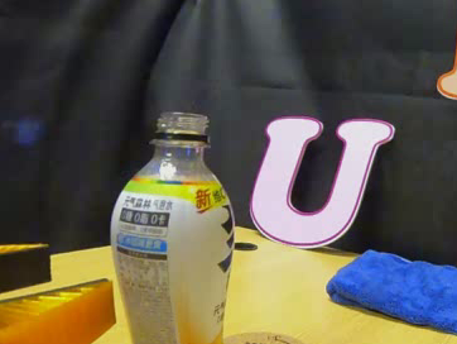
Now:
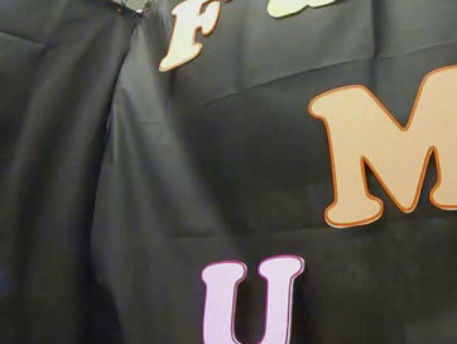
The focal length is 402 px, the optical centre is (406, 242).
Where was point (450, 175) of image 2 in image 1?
out of view
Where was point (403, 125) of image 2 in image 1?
out of view
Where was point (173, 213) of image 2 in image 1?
[252, 62]
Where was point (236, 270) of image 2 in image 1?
[310, 127]
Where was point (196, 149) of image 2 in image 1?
[296, 1]
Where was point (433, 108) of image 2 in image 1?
out of view
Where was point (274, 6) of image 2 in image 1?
out of view
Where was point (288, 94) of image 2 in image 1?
out of view
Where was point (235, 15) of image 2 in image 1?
out of view
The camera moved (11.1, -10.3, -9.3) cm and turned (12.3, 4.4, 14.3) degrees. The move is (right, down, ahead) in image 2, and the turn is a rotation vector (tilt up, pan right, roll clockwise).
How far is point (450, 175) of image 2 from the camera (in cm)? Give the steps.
Same point in image 1: out of view, so can't triangulate
Estimated depth ≈ 77.7 cm
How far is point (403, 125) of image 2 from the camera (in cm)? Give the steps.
Same point in image 1: out of view, so can't triangulate
Estimated depth ≈ 80.6 cm
